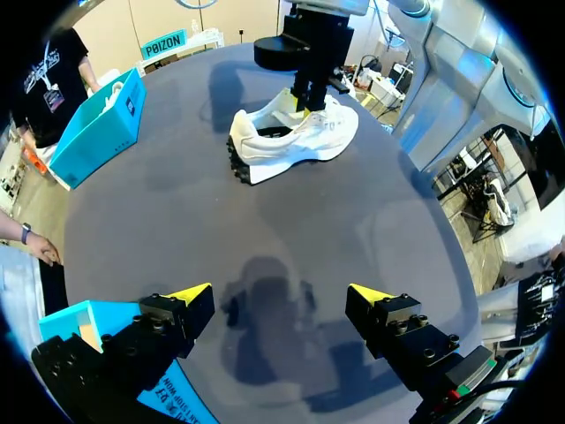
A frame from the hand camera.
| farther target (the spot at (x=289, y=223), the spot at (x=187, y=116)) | spot at (x=187, y=116) |
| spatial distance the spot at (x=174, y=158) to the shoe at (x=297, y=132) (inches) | 10.5 |
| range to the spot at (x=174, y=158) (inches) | 13.5 |
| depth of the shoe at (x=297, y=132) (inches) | 10.3 |
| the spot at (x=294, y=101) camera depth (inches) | 10.9 |
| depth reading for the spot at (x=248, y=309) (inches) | 9.7 |
